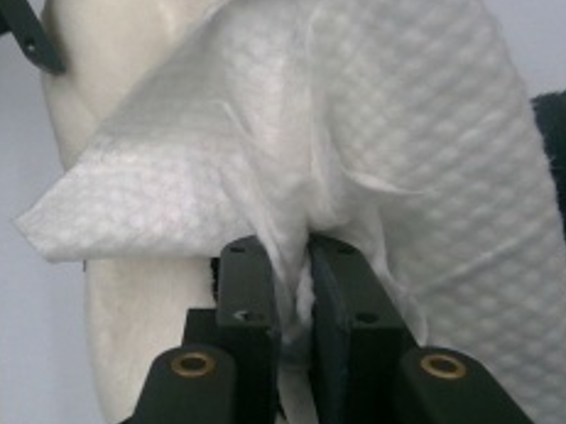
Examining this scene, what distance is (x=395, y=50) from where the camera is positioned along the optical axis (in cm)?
9.2

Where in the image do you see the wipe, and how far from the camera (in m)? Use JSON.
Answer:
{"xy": [351, 118], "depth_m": 0.099}

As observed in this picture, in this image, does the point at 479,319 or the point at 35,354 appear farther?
the point at 35,354

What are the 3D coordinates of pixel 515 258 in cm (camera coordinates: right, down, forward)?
(4.0, 0.8, 9.6)

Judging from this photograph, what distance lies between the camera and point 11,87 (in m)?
0.333

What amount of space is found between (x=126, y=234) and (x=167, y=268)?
0.018 meters

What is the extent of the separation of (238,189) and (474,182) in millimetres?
43

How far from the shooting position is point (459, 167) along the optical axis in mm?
94

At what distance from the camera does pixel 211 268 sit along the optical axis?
0.397ft

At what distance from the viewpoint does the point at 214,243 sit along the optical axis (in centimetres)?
11.1

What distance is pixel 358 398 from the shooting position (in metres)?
0.076

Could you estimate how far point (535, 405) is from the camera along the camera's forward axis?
104mm

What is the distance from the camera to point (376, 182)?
0.099 meters

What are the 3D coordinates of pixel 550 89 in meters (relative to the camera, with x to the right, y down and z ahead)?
(0.138, -0.064, 0.295)

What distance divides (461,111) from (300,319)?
46mm

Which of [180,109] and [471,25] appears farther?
[180,109]

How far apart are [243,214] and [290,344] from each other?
1.08 inches
